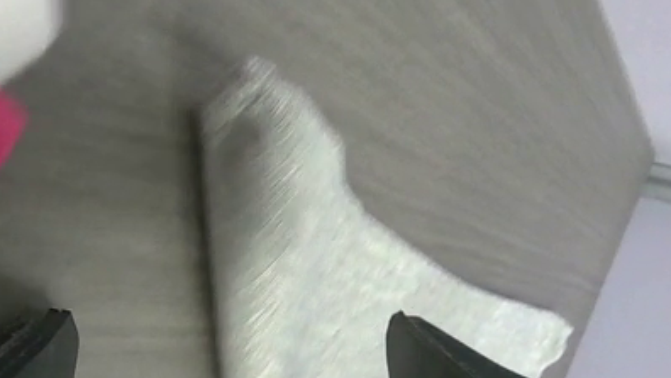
Prompt: Do we move right or left to line up with the cloth at (293,324)?
Response: Right.

Prompt: the depth at the cloth at (293,324)? Roughly is fine. Say it as you would aloud.
Response: Eight inches.

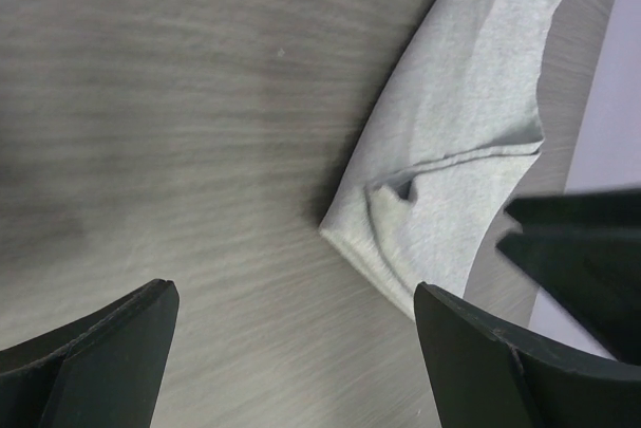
Prompt: Do we move right or left to line up with the cloth at (452,137)?
Response: Right.

Prompt: the depth at the cloth at (452,137)? Roughly is fine. Say it as you would aloud.
Response: Thirteen inches.

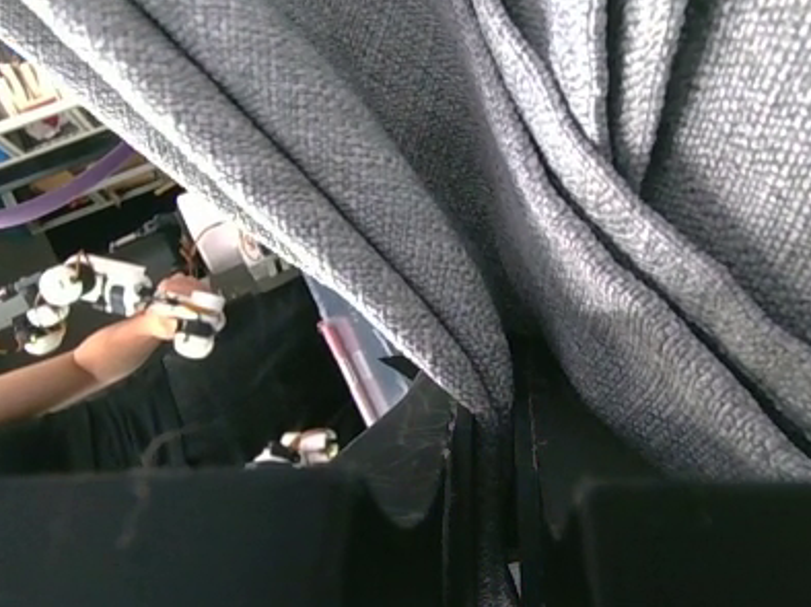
Prompt: Do we move right or left to line up with the cloth at (758,254)?
Response: Right.

Prompt: the depth at the cloth at (758,254)? Roughly is fine. Say it as you would aloud.
Response: Three inches.

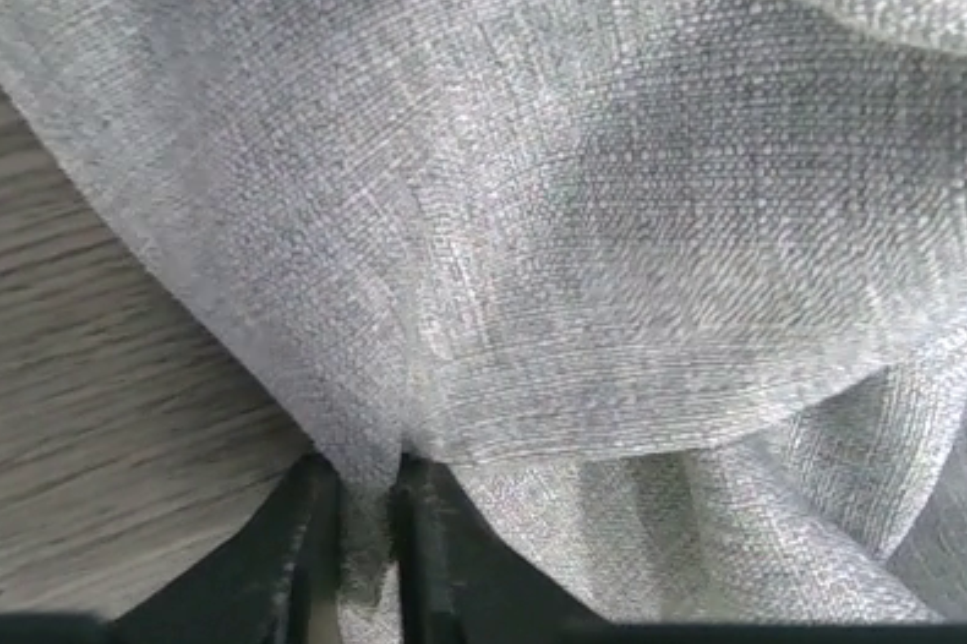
Prompt: Do we move right or left to line up with the cloth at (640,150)?
Response: Right.

Prompt: the depth at the cloth? Roughly is fine. Say it as you would aloud.
Response: Four inches.

